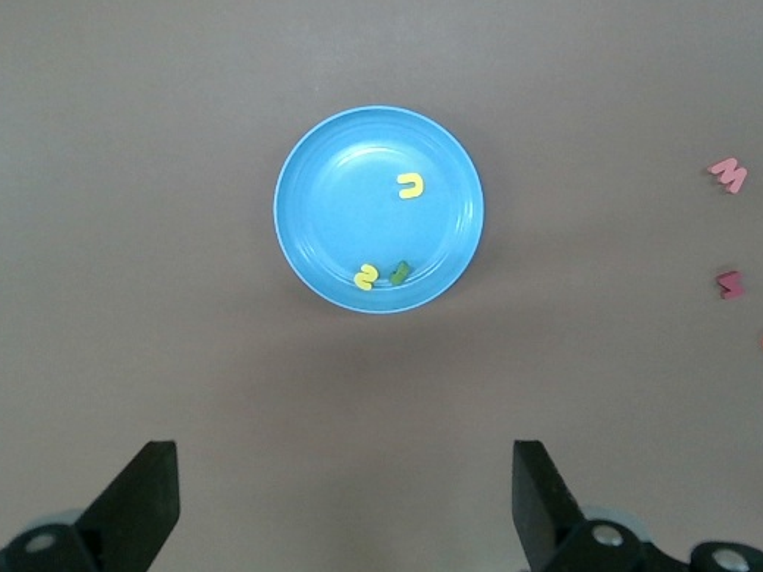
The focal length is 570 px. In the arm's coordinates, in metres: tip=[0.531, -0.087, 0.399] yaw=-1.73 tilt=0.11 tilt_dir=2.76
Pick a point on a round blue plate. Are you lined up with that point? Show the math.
Round blue plate: pixel (344, 216)
Spot straight below the gripper: (382, 220)
Error right in the picture ~ -0.037 m
Error up in the picture ~ 0.005 m
Picture right, in the arm's axes = (cos(yaw), sin(yaw)) = (cos(-1.73), sin(-1.73)) = (-0.159, -0.987)
Picture up, in the arm's axes = (-sin(yaw), cos(yaw)) = (0.987, -0.159)
Move = error right * picture right + error up * picture up = -0.037 * (-0.159, -0.987) + 0.005 * (0.987, -0.159) = (0.011, 0.036) m
Goal = tip + move = (0.531, -0.087) + (0.011, 0.036) = (0.542, -0.051) m
Distance to move = sqrt(0.011**2 + 0.036**2) = 0.038 m
Lined up (within 0.02 m)? 0.038 >= 0.02, so no
